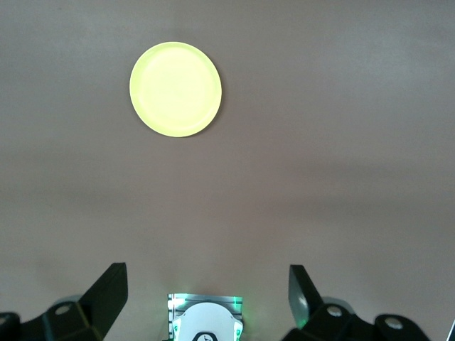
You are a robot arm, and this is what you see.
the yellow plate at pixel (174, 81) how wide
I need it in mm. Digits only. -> 187
